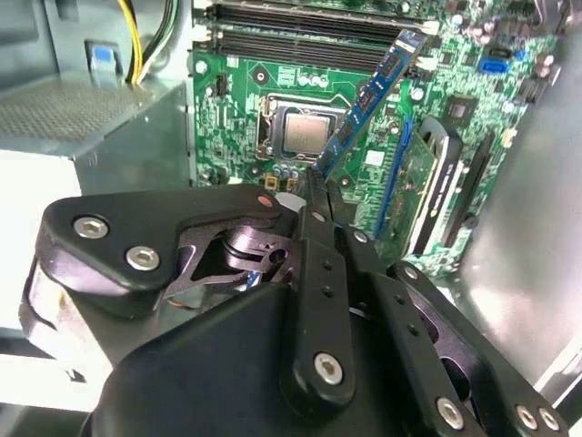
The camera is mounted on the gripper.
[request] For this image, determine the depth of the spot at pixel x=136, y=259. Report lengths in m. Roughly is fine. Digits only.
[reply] 0.07
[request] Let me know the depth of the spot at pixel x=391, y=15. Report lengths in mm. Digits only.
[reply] 231
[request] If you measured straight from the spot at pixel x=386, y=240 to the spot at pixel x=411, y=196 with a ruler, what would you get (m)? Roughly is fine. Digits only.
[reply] 0.06
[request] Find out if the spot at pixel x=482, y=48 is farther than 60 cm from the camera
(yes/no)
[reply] No.
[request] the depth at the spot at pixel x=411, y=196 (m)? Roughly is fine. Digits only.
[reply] 0.24
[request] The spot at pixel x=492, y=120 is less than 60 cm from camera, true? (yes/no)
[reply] Yes.
